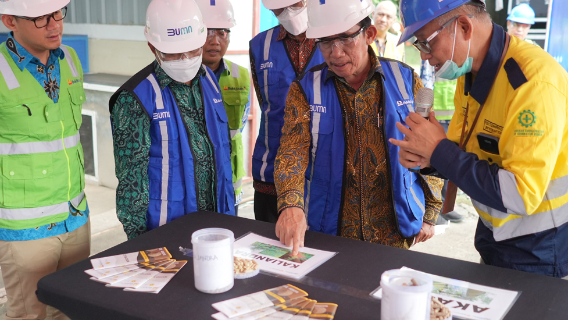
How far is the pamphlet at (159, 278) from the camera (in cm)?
150.5
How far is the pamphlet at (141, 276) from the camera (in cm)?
152.7
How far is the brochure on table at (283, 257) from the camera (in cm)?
165.5
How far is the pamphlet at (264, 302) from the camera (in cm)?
137.1
